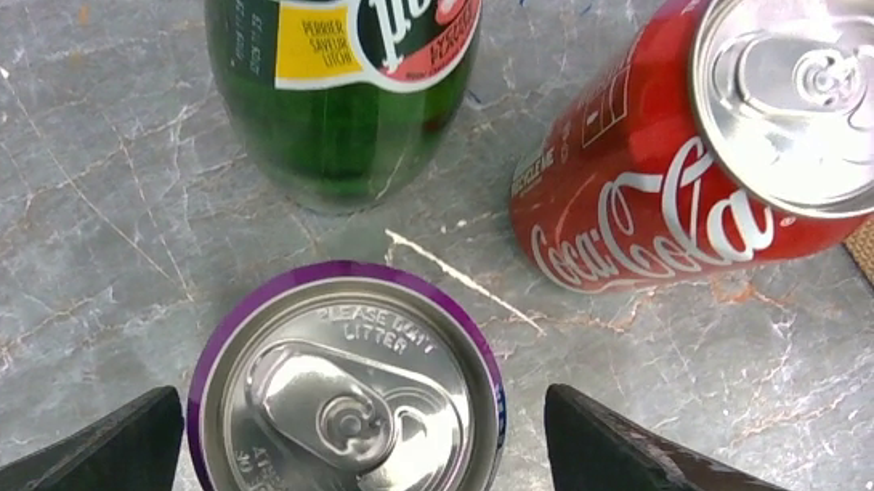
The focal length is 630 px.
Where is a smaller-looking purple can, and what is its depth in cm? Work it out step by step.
Position in the image: (348, 416)
Endpoints: (188, 419), (504, 419)
Size in pixels = 504 - 188 = 316 px
Physical size ≈ 5.8 cm
Distance from the camera = focal length · physical size / size in pixels = 630 · 5.8 / 316 = 11.6 cm
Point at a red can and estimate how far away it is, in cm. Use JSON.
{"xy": [716, 151], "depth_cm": 11.7}
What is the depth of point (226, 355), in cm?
11.2
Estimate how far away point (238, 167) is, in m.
0.226
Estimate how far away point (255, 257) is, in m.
0.225
